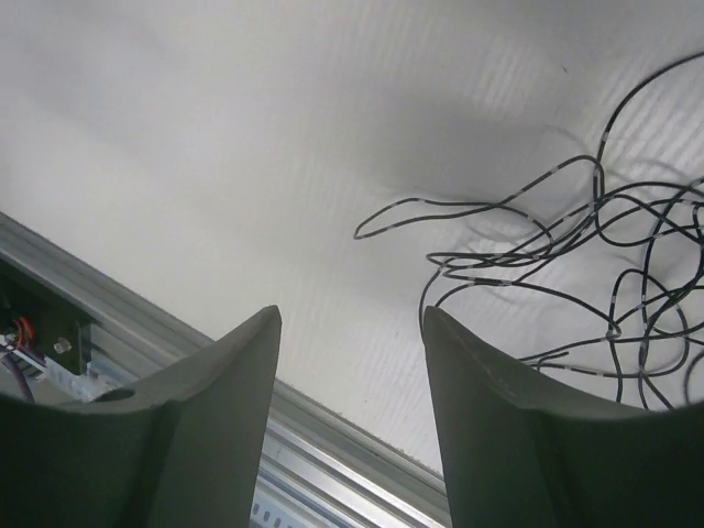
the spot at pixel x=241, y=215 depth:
9.5 in
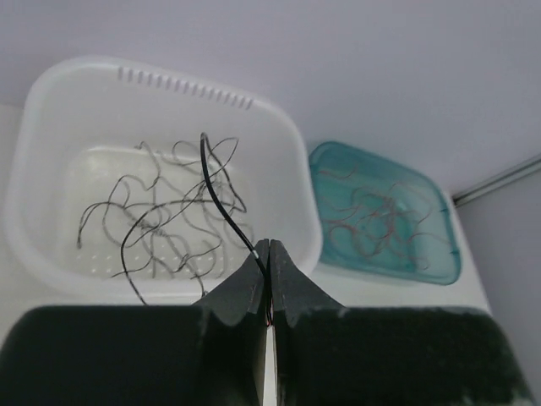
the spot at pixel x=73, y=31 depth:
14.9 in
